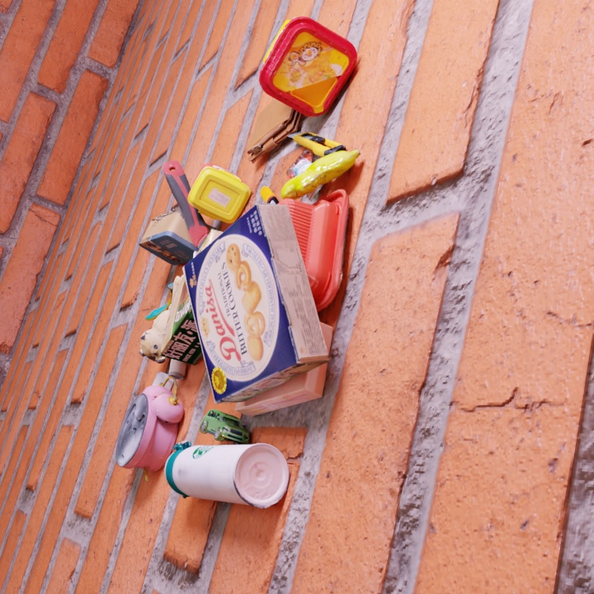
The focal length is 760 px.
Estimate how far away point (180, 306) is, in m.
1.069
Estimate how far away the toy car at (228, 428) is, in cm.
95.0
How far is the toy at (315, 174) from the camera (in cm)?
94.5
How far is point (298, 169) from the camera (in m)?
1.016
